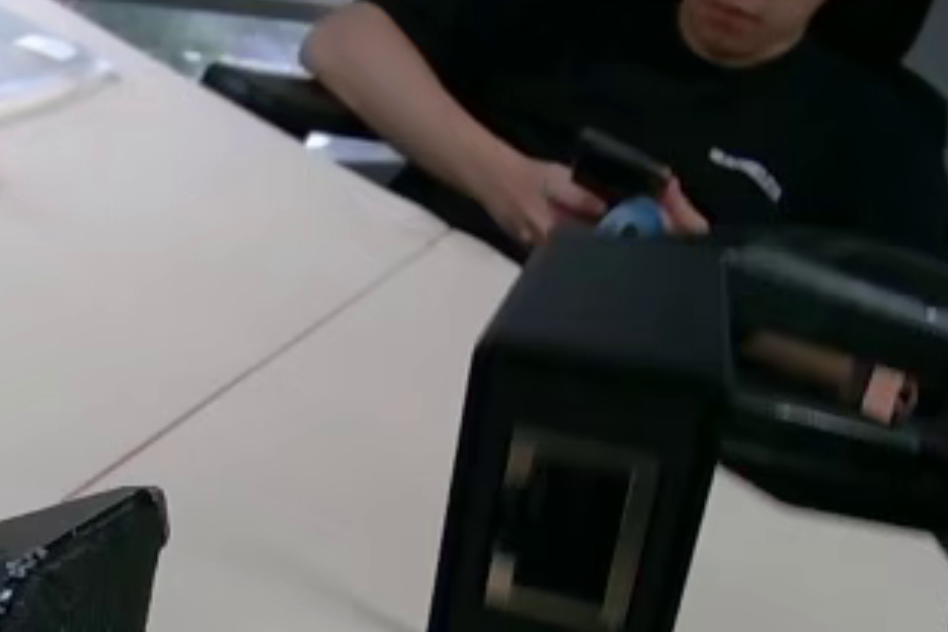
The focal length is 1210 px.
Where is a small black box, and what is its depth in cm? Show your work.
Location: (594, 408)
Edges: (438, 569), (675, 611)
Size in the image = √((675 - 438)² + (611 - 569)²) = 241 px
True size ≈ 1.9 cm
Depth = focal length × true size / size in the image = 1210 × 1.9 / 241 = 9.5 cm
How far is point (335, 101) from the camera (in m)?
1.024
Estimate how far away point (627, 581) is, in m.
0.095
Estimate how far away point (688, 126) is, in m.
1.053
